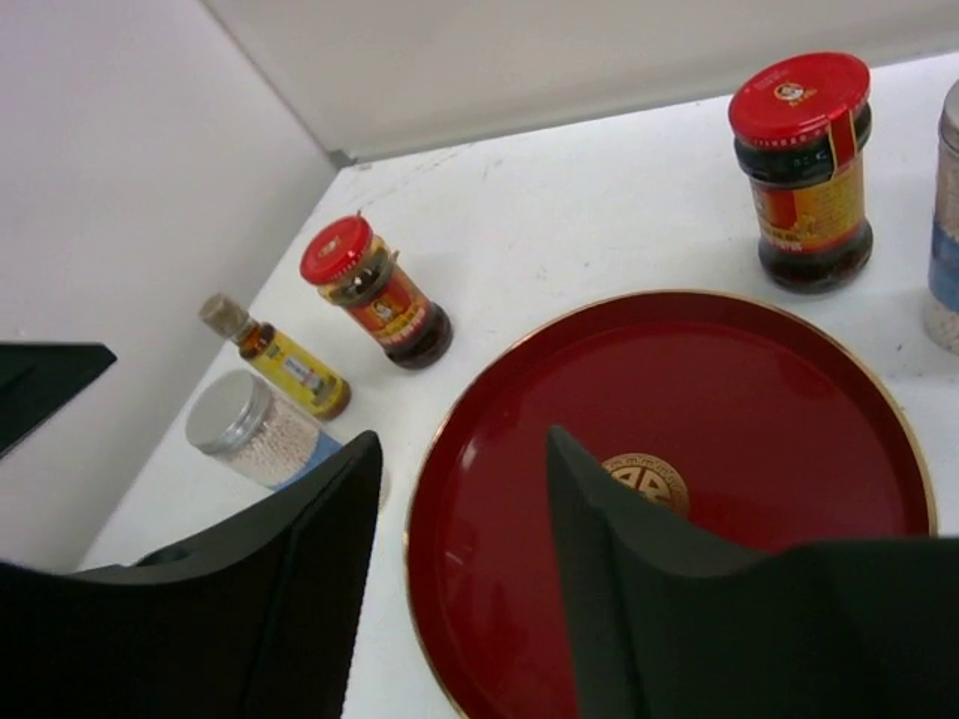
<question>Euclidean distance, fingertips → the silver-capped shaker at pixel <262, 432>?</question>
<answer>Roughly 26.1 centimetres</answer>
